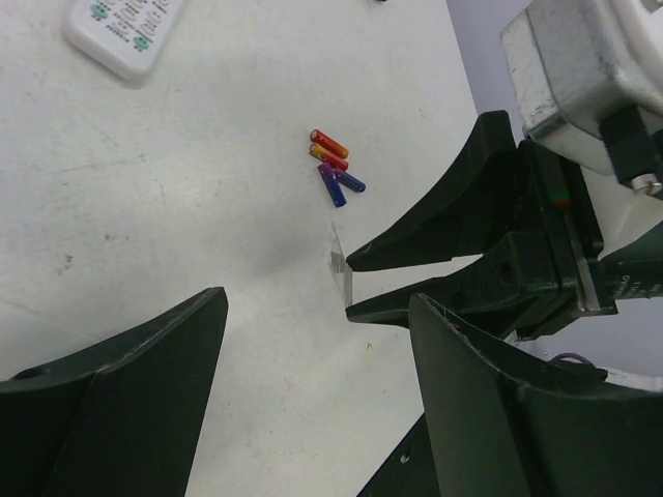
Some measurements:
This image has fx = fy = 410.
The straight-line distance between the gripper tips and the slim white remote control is 8.2 inches.
